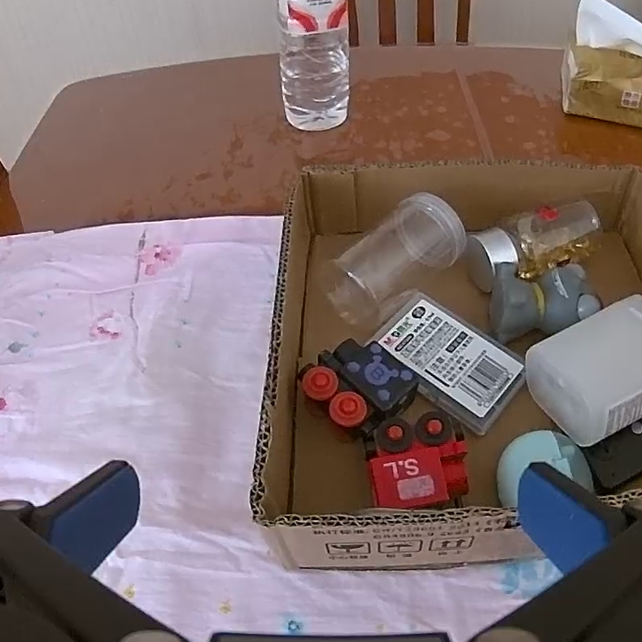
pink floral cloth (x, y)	<109, 348>
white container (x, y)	<613, 369>
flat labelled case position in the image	<447, 360>
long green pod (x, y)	no long green pod in this image
